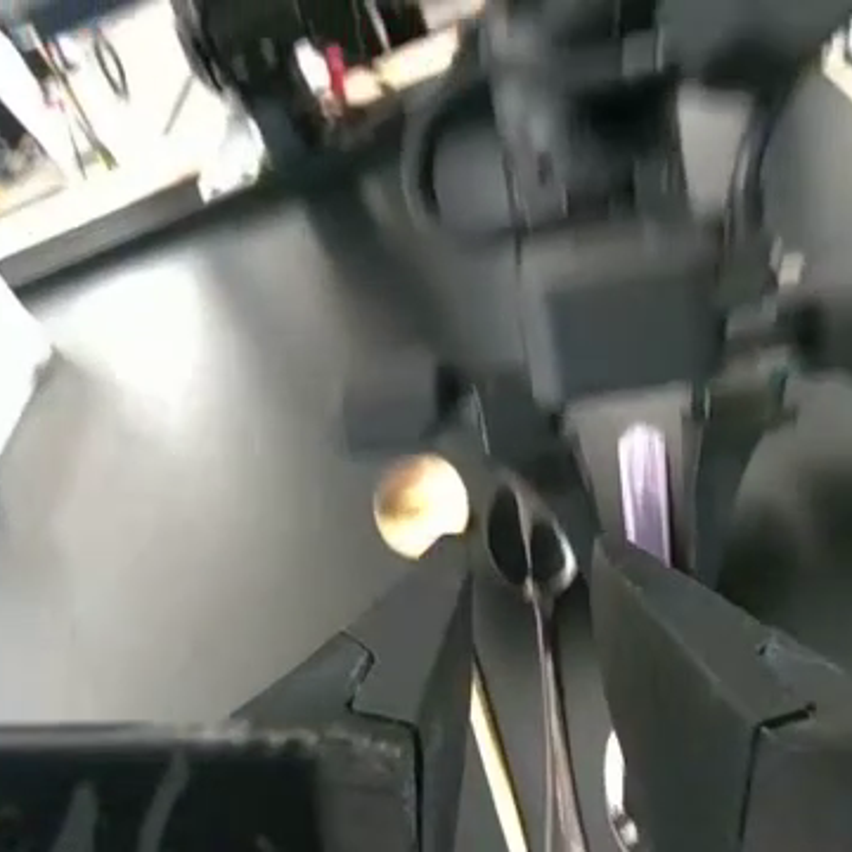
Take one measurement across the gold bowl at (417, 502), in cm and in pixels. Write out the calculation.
Physical size ≈ 4.1 cm
Edge pixels: (378, 526), (462, 478)
Size in the image = sqrt((462 - 378)^2 + (526 - 478)^2) = 97 px
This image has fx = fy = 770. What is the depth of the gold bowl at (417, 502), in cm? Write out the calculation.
Distance from the camera = focal length * physical size / size in the image = 770 * 4.1 / 97 = 32.5 cm
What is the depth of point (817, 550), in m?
0.257
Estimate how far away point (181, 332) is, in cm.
50.8
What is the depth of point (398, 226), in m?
0.497
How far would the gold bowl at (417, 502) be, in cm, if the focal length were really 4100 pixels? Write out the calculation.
Distance from the camera = focal length * physical size / size in the image = 4100 * 4.1 / 97 = 173.3 cm
